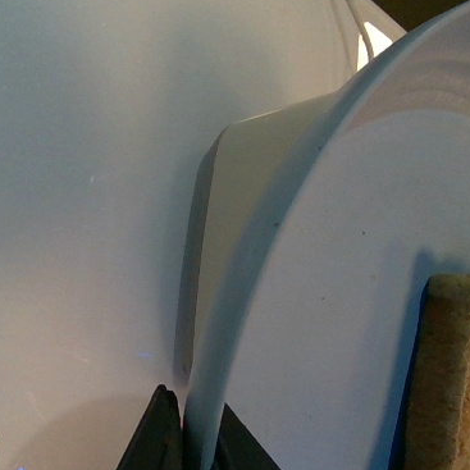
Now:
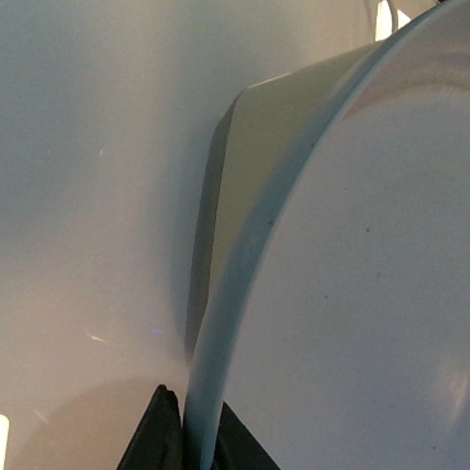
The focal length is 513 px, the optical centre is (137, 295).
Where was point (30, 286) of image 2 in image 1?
[21, 308]
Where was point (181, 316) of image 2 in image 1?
[168, 338]
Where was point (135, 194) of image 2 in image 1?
[124, 219]
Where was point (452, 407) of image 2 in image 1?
hidden
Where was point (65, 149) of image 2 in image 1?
[58, 176]
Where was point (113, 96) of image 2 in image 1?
[104, 126]
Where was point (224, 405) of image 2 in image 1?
on the gripper
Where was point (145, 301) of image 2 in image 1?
[133, 323]
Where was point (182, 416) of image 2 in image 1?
on the gripper
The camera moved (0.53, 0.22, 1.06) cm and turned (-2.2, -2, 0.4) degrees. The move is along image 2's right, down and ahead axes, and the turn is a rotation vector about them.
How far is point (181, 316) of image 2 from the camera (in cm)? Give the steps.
In image 1: (168, 338)
Lens distortion: small
Corrected for the turn = (168, 338) rotated by (2.2, 2, -0.4) degrees = (186, 318)
Parallax in x = 186 − 181 = 5 px, too small to triangulate
Depth by eye ≈ 40.8 cm
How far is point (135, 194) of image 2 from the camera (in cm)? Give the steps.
In image 1: (124, 219)
Lens distortion: small
Corrected for the turn = (124, 219) rotated by (2.2, 2, -0.4) degrees = (141, 199)
Parallax in x = 141 − 135 = 6 px, too small to triangulate
Depth by eye ≈ 38.1 cm
